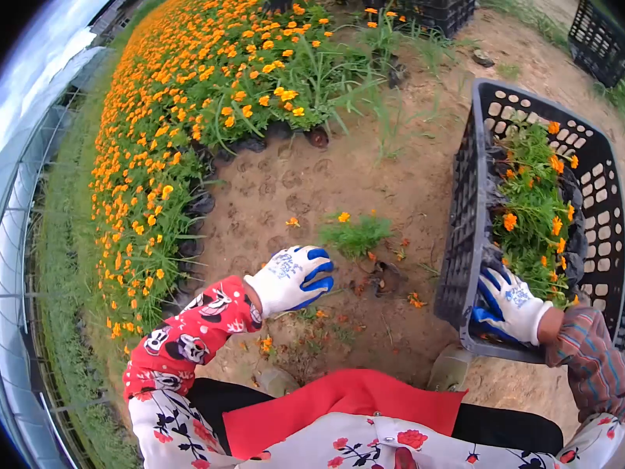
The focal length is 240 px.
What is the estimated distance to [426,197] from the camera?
1.748ft

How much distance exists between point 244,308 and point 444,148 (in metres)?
0.58

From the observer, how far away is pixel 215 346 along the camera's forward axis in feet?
0.92

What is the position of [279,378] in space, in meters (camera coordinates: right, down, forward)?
(-0.093, 0.376, 0.547)

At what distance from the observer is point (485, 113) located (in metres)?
0.34

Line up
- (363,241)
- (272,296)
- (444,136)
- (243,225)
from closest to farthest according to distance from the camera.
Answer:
(272,296) < (363,241) < (444,136) < (243,225)

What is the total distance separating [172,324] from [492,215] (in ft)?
1.85

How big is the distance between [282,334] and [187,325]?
0.40m

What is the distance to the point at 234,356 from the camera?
0.66 meters

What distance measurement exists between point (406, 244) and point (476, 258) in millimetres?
291

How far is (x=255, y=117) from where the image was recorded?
57.6cm

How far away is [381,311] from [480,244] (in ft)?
1.09

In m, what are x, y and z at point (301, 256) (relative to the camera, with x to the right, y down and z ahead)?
(-0.015, 0.031, 0.340)

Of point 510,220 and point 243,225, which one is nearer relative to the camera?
point 510,220

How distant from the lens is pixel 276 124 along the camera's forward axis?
71.2 centimetres

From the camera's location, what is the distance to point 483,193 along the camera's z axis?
0.26 meters

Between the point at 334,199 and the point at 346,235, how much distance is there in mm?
165

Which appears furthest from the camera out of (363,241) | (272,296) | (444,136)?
(444,136)

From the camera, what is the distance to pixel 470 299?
23.9 centimetres

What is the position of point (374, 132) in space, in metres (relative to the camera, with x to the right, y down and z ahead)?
(0.168, -0.285, 0.605)

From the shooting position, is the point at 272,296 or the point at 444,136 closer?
the point at 272,296

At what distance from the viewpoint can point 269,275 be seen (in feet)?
1.04

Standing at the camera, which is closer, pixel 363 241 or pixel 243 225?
pixel 363 241
